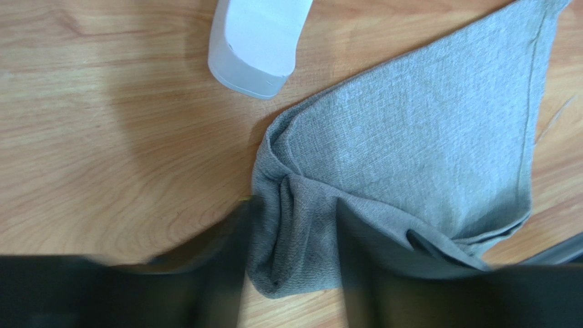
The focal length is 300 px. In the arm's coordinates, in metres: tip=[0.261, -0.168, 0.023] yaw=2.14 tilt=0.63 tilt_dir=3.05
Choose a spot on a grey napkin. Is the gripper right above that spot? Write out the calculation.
Grey napkin: at (407, 142)
Spot straight below the gripper: (294, 204)
Offset right in the picture ≈ 0.081 m
Offset up in the picture ≈ 0.019 m
Picture right, in the arm's axes = (cos(yaw), sin(yaw)) = (cos(2.14), sin(2.14)) = (-0.539, 0.842)
Picture up, in the arm's axes = (-sin(yaw), cos(yaw)) = (-0.842, -0.539)
Move = offset right · picture right + offset up · picture up = 0.081 · (-0.539, 0.842) + 0.019 · (-0.842, -0.539) = (-0.060, 0.058) m
Target = tip + move = (0.261, -0.168) + (-0.060, 0.058) = (0.201, -0.110) m
Distance to move = √((-0.060)² + 0.058²) = 0.083 m
Lined up (within 0.02 m)? 0.083 ≥ 0.02, so no
